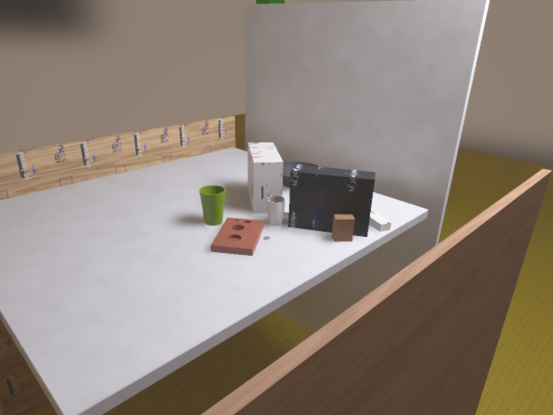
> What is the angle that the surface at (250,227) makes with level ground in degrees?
approximately 3°
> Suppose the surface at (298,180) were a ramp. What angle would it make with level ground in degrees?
approximately 90°
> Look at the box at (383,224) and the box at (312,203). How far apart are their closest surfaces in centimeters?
approximately 1.4 cm
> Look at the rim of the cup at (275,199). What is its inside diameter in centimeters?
approximately 4.7 cm
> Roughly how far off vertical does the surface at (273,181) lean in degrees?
approximately 0°
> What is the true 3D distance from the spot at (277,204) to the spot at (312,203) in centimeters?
approximately 9.3 cm
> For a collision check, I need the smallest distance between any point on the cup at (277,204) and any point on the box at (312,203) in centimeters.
approximately 1.5 cm
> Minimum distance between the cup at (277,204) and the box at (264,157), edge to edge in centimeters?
approximately 4.4 cm
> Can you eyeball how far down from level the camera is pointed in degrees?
approximately 24°
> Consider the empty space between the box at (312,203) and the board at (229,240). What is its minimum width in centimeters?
approximately 6.6 cm
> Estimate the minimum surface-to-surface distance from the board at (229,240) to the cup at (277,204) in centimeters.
approximately 1.6 cm
